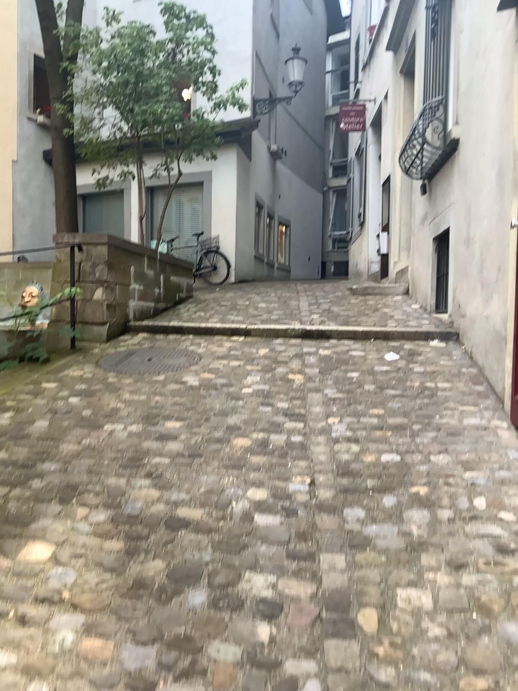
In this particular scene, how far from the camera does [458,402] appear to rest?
310 cm

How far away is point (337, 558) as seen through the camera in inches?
72.0

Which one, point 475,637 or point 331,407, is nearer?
point 475,637

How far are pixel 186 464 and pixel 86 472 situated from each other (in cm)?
40

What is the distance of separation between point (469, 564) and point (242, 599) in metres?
0.70

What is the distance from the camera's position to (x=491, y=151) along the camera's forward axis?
3764 mm

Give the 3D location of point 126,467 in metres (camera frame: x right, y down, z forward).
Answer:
(-0.54, 0.54, 2.38)

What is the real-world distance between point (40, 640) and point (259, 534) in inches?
29.2

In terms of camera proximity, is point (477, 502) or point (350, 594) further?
point (477, 502)

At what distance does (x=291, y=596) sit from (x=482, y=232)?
312cm

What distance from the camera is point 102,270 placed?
4.63 m

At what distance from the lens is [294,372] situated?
12.0ft

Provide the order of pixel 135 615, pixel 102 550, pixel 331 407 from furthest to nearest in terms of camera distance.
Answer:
1. pixel 331 407
2. pixel 102 550
3. pixel 135 615

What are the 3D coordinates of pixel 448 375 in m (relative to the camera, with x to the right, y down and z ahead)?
(1.17, 0.23, 3.55)

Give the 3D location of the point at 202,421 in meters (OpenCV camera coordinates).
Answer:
(-0.28, 0.42, 2.87)

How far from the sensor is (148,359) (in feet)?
12.8

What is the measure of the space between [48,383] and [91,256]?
1.53 metres

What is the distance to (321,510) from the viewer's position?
2104 millimetres

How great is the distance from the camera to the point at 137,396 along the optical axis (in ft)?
10.5

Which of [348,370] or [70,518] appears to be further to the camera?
[348,370]

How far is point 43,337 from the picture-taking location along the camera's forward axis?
4.32 m

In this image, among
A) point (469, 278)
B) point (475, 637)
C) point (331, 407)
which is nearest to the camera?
point (475, 637)

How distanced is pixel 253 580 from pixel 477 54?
135 inches
